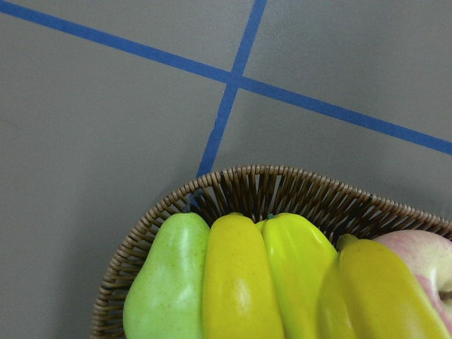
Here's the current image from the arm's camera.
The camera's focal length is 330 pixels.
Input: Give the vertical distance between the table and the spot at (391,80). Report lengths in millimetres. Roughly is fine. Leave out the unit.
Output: 0
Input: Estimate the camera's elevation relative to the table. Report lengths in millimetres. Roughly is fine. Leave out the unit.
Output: 263
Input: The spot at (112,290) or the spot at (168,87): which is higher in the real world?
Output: spot at (112,290)
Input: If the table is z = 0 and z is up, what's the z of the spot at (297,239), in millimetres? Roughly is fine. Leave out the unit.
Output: 66
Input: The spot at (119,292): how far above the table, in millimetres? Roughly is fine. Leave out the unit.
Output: 38
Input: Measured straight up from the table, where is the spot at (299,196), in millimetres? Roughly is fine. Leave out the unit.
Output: 29
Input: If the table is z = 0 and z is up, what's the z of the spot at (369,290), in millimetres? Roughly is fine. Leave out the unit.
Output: 107
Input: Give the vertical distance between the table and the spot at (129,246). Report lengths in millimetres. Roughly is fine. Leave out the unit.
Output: 44
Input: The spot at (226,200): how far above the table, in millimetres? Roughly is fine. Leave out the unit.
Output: 27
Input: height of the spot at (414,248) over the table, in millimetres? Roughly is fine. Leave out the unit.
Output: 74
